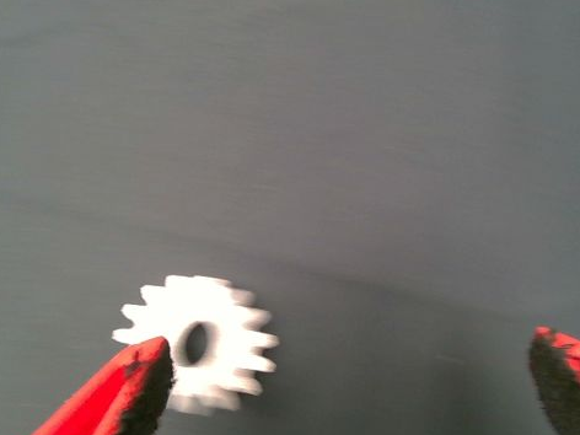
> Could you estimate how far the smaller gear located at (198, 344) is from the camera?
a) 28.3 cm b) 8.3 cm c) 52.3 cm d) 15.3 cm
d) 15.3 cm
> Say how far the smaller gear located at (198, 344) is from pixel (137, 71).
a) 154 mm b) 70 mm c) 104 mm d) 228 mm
c) 104 mm
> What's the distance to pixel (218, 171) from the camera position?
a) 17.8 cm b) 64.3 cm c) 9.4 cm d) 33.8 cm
a) 17.8 cm
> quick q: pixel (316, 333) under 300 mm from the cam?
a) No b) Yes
b) Yes
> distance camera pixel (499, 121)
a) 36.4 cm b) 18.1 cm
b) 18.1 cm
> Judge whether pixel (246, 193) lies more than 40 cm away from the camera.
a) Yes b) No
b) No
